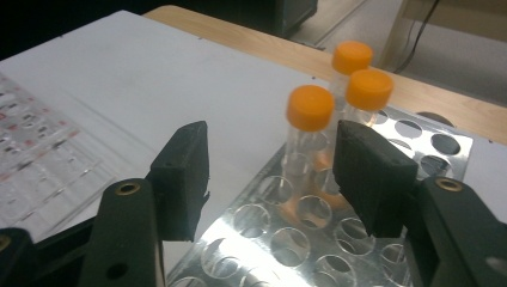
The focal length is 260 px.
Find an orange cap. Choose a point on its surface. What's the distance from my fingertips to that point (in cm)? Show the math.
Where the fingertips would meet: at (273, 158), depth ≈ 11.2 cm
Orange cap: at (310, 107), depth ≈ 11.5 cm
Ahead = object depth - fingertip depth = 11.5 - 11.2 = 0.3 cm
Right of the fingertips ≈ 1.6 cm
Down from the fingertips ≈ -2.3 cm
Total distance = √(ahead² + right² + down²) = √(0.3² + 1.6² + (-2.3)²) = 2.8 cm
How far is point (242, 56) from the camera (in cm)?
38.1
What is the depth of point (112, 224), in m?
0.057
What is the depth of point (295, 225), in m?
0.135
